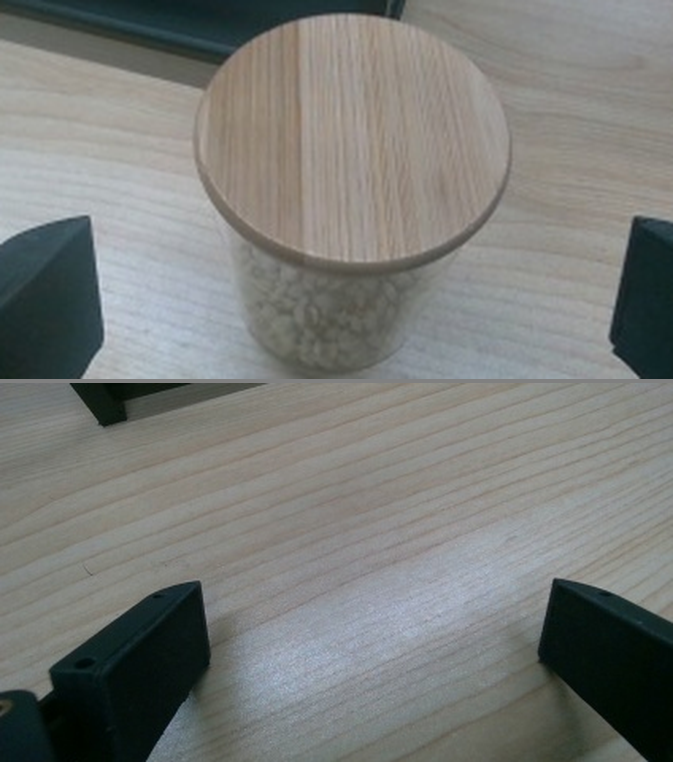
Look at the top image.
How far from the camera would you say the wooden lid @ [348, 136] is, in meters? Close to 0.119 m.
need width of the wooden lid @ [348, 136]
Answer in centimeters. 6.5 cm or so.
